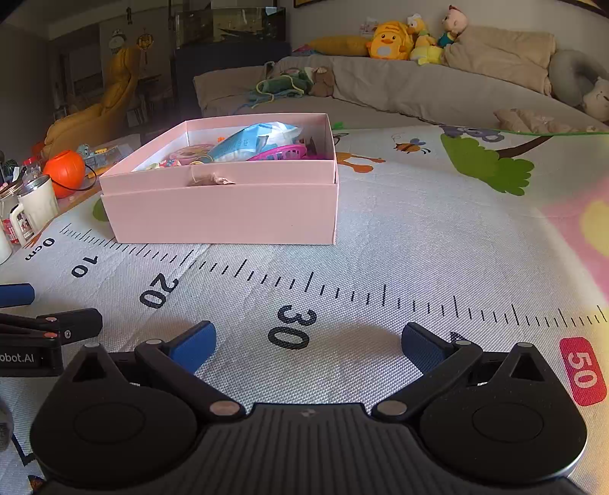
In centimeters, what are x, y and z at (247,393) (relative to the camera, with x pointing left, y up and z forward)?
(3.1, -6.8, 12.8)

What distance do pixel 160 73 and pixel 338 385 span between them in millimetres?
4470

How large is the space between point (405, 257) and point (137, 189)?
0.714 ft

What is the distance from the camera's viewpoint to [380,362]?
14.2 centimetres

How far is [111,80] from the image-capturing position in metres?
1.459

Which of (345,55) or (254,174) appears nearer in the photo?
(254,174)

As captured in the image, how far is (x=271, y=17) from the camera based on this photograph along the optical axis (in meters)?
1.899

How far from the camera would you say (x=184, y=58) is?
160.5 cm

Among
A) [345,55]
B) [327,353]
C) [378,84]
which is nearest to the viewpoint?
[327,353]

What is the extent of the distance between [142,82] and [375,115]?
3.718 m

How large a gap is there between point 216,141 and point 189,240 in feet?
0.631

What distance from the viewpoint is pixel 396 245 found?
0.226m

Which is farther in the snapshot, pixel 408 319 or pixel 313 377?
pixel 408 319

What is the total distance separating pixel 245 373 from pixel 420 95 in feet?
4.249

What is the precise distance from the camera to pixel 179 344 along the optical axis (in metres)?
0.093

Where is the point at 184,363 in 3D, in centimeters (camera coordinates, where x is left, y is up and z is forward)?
(4.7, -4.0, 9.4)

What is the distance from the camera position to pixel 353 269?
203 millimetres

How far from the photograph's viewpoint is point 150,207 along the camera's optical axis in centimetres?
20.0

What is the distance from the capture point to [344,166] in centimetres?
36.2

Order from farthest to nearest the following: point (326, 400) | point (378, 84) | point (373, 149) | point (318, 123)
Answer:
point (378, 84) > point (373, 149) > point (318, 123) > point (326, 400)

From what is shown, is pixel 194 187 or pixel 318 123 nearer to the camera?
pixel 194 187

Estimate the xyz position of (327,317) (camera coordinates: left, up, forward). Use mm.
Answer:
(-11, -36, 168)

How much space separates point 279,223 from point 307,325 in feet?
0.270
